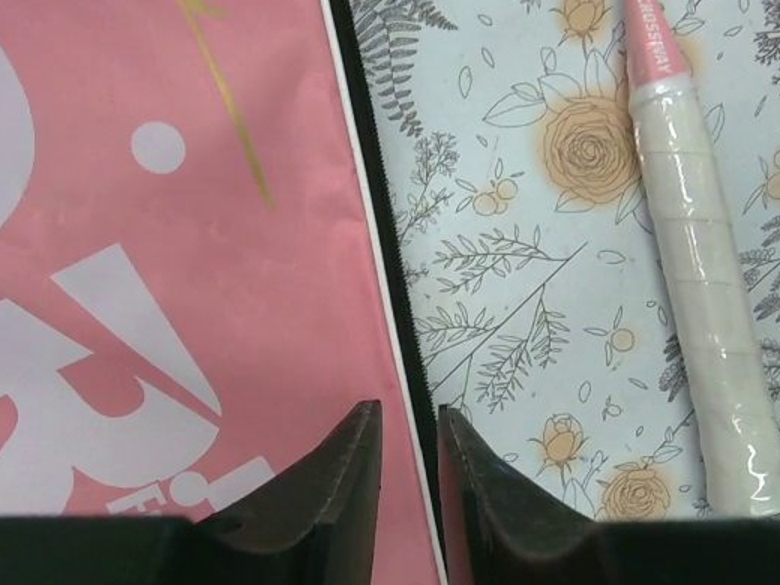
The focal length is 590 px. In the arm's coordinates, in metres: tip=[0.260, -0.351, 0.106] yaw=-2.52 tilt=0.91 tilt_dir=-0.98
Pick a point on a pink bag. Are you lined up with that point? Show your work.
Pink bag: pixel (167, 303)
Spot straight below the gripper: (404, 402)
Offset right in the image ≈ -0.079 m
Offset up in the image ≈ 0.033 m
Image right, in the arm's axes = (cos(yaw), sin(yaw)) = (cos(-2.52), sin(-2.52)) = (-0.813, -0.582)
Image up, in the arm's axes = (-sin(yaw), cos(yaw)) = (0.582, -0.813)
Move = offset right · image right + offset up · image up = -0.079 · (-0.813, -0.582) + 0.033 · (0.582, -0.813) = (0.083, 0.019) m
New position = tip + move = (0.260, -0.351) + (0.083, 0.019) = (0.343, -0.332) m
Distance to move = √(0.083² + 0.019²) = 0.085 m
Lined up (within 0.02 m)? 0.085 ≥ 0.02, so no
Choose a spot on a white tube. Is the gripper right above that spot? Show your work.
White tube: pixel (750, 483)
Spot straight below the gripper: (404, 402)
Offset right in the image ≈ 0.126 m
Offset up in the image ≈ -0.030 m
Image right, in the arm's axes = (cos(yaw), sin(yaw)) = (cos(-2.52), sin(-2.52)) = (-0.813, -0.582)
Image up, in the arm's axes = (-sin(yaw), cos(yaw)) = (0.582, -0.813)
Move = offset right · image right + offset up · image up = 0.126 · (-0.813, -0.582) + (-0.030) · (0.582, -0.813) = (-0.120, -0.049) m
New position = tip + move = (0.260, -0.351) + (-0.120, -0.049) = (0.140, -0.400) m
Distance to move = √((-0.120)² + (-0.049)²) = 0.130 m
Lined up (within 0.02 m)? 0.130 ≥ 0.02, so no
